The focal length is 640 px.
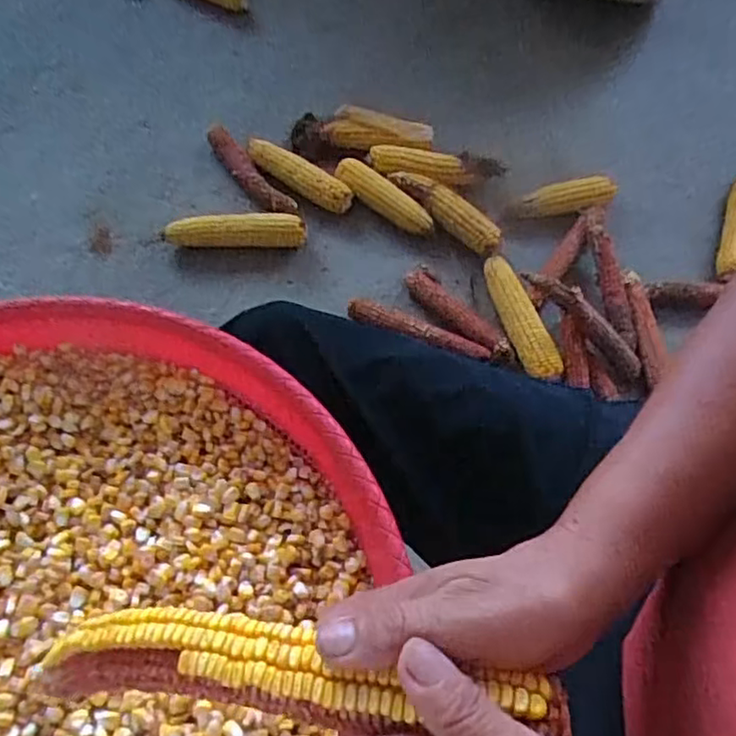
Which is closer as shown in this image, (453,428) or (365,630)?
(365,630)

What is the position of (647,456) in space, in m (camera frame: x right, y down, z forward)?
(0.130, 0.041, 0.299)

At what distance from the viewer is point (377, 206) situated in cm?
99.3

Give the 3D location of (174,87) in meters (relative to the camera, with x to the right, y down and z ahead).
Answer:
(-0.338, -0.491, 1.122)

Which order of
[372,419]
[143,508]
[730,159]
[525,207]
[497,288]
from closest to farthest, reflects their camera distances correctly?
[143,508] → [372,419] → [497,288] → [525,207] → [730,159]

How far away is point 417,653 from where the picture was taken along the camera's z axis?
0.24 meters

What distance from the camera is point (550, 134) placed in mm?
1204

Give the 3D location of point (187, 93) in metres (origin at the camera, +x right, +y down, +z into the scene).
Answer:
(-0.320, -0.486, 1.135)

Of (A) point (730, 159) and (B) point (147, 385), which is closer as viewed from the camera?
(B) point (147, 385)

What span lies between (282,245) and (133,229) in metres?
0.26

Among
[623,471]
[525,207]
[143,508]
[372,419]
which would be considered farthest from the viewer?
[525,207]

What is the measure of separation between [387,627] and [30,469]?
0.29 metres

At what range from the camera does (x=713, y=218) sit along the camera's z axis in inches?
40.35

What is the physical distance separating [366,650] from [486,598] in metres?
0.05

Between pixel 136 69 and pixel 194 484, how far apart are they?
3.171ft

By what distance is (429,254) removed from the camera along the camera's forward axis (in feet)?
3.22

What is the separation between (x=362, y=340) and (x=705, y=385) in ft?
0.81

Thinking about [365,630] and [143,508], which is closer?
[365,630]

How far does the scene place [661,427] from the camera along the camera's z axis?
0.30 meters

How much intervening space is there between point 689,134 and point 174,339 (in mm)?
1290

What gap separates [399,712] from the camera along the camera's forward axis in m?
0.25

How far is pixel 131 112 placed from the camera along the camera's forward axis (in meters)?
1.08

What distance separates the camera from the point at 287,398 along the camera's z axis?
0.41 meters
